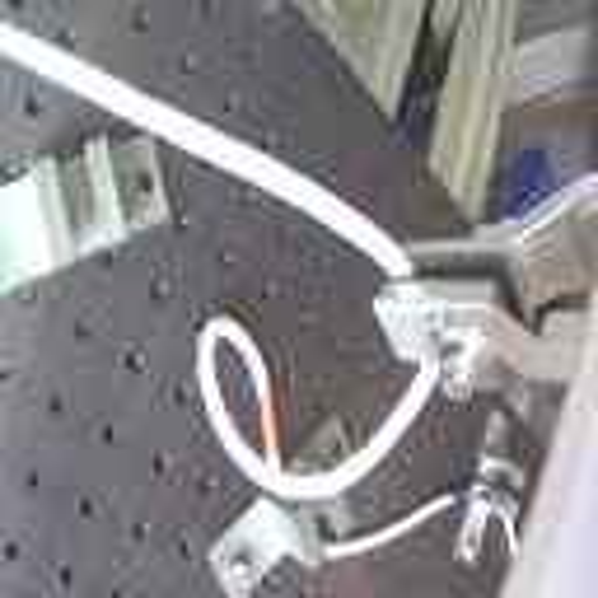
<question>Between the surface at (x=21, y=67) and the surface at (x=30, y=320), how far is it?
(A) 0.25 metres
(B) 0.08 metres
(C) 0.14 metres</question>
<answer>(B) 0.08 metres</answer>
<question>Give the depth of the surface at (x=156, y=53) relative to the camera.
(A) 0.31 metres
(B) 0.13 metres
(C) 0.20 metres
(D) 0.46 metres</question>
<answer>(C) 0.20 metres</answer>
<question>Distance from camera to the surface at (x=147, y=464): does it exceed 0.08 metres?
(A) Yes
(B) No</question>
<answer>(A) Yes</answer>
<question>Tell me the distance between the surface at (x=105, y=179) and the surface at (x=277, y=291).
(A) 0.15 metres
(B) 0.07 metres
(C) 0.10 metres
(D) 0.24 metres</question>
<answer>(C) 0.10 metres</answer>
<question>Distance of the surface at (x=105, y=179) from the lens?
(A) 0.36 metres
(B) 0.24 metres
(C) 0.16 metres</question>
<answer>(C) 0.16 metres</answer>
<question>Let me know the depth of the surface at (x=21, y=67).
(A) 0.11 metres
(B) 0.17 metres
(C) 0.07 metres
(D) 0.25 metres</question>
<answer>(B) 0.17 metres</answer>
<question>Could you estimate how far the surface at (x=277, y=291) is from the camera?
(A) 0.24 metres
(B) 0.12 metres</question>
<answer>(A) 0.24 metres</answer>
<question>Estimate the camera's range to the surface at (x=147, y=277).
(A) 0.06 metres
(B) 0.11 metres
(C) 0.03 metres
(D) 0.20 metres</question>
<answer>(D) 0.20 metres</answer>
